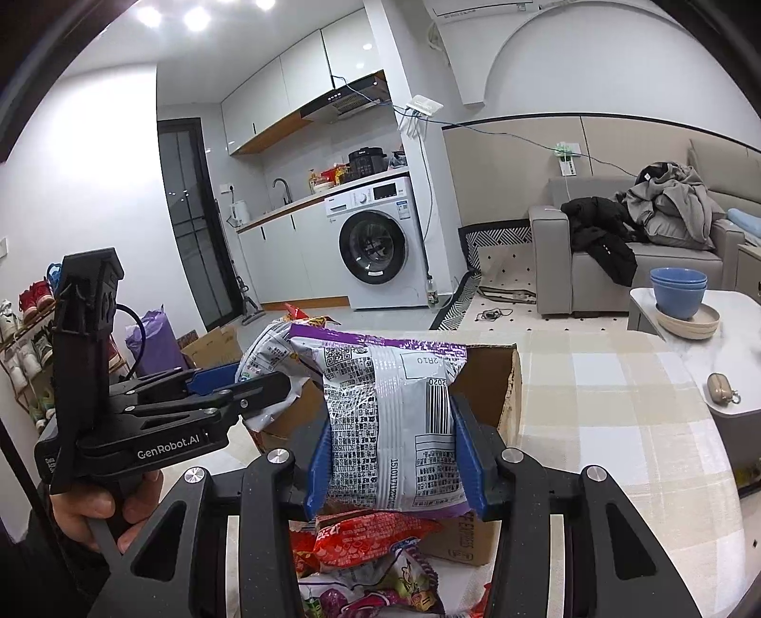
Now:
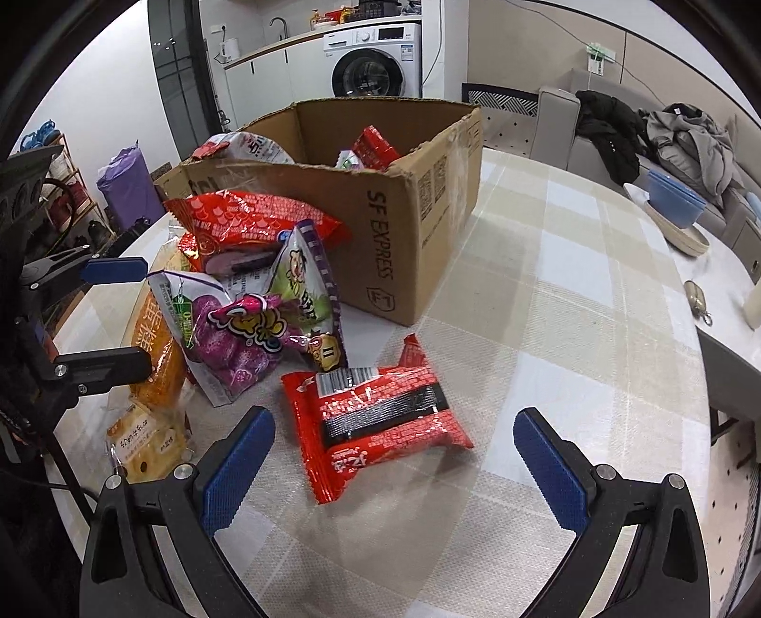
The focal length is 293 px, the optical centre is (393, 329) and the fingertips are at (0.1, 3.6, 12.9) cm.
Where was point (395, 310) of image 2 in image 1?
[473, 559]
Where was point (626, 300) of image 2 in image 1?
[658, 465]
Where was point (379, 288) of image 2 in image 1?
[461, 551]
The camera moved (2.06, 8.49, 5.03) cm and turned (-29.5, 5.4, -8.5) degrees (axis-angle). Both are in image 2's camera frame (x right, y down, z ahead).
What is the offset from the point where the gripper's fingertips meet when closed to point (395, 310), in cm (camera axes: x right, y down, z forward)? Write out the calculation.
Match in image 1: (473, 559)
Lens distortion: too large to triangulate
Depth ≈ 17.9 cm
Right of the camera = (x - centre x) * depth / focal length = (395 - 393) * 17.9 / 293 = 0.1 cm
Down from the camera = (y - centre y) * depth / focal length = (310 - 329) * 17.9 / 293 = -1.2 cm
From the fingertips = (right, down, depth) - fingertips = (0.1, -1.2, 17.9) - (0.1, 3.6, 12.9) = (0.0, -4.8, 5.0) cm
If I closed now, would that point be between the fingertips? no
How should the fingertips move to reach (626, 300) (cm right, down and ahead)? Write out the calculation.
Match in image 1: (658, 465)
Lens distortion: too large to triangulate
Depth ≈ 19.6 cm
Right of the camera ≈ 20.4 cm
Down from the camera ≈ -2.5 cm
From the fingertips = (right, down, depth) - fingertips = (20.4, -2.5, 19.6) - (0.1, 3.6, 12.9) = (20.3, -6.1, 6.7) cm
If I closed now, would that point be between the fingertips? no
